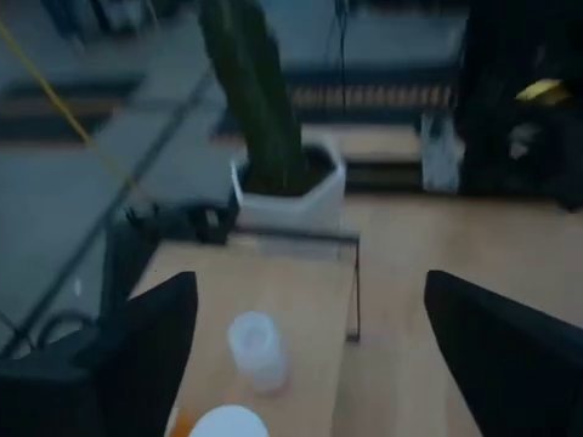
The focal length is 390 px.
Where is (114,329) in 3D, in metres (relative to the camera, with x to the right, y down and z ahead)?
(-0.032, 0.020, 0.070)

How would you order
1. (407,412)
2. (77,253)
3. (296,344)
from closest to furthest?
(296,344) < (407,412) < (77,253)

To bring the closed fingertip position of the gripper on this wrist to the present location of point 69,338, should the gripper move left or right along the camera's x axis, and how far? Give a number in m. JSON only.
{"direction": "left", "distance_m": 0.045}

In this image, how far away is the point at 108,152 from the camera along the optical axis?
2277 millimetres

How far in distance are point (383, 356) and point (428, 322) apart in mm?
68

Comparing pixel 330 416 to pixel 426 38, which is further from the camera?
pixel 426 38

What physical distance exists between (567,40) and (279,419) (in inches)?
16.59

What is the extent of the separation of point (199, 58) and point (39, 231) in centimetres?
182.6

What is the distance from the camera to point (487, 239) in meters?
0.526

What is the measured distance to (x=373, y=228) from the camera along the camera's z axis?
567mm

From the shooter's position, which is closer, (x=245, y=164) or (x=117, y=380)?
(x=117, y=380)

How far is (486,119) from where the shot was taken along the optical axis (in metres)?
0.510

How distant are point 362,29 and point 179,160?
1686 millimetres

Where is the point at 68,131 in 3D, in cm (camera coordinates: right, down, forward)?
(-148.6, -57.8, 255.4)

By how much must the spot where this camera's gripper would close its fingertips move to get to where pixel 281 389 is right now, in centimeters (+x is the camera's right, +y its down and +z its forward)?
(-1.3, 10.0, 16.4)

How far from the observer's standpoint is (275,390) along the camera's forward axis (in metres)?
0.272

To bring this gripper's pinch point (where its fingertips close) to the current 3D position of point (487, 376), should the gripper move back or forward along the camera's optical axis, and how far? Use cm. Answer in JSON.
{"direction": "back", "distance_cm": 2.8}

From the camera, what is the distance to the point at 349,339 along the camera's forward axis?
453 millimetres

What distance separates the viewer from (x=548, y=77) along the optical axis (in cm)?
41.2

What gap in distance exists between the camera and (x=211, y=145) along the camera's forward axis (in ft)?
7.214

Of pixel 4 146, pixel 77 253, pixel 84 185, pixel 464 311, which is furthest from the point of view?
pixel 4 146

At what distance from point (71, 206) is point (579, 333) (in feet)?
7.385

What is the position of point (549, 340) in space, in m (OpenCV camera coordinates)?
(0.044, 0.021, 0.067)

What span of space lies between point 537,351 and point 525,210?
56.2 cm

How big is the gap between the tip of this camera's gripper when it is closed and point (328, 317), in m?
0.209

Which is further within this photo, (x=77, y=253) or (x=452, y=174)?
(x=77, y=253)

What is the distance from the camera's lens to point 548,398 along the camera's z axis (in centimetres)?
6.6
